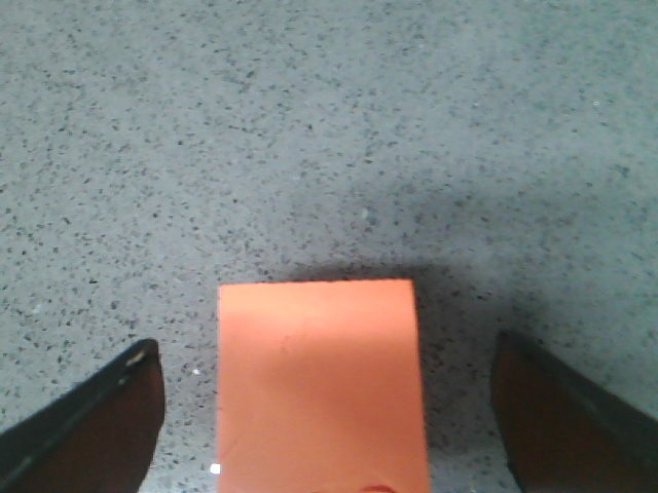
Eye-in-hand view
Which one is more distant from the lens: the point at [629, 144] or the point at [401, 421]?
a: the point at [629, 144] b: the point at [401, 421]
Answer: a
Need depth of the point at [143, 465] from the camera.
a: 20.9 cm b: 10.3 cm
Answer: b
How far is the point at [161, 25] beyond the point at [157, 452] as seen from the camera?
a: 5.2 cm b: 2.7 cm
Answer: a
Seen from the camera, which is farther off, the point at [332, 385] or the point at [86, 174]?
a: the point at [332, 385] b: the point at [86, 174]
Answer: b
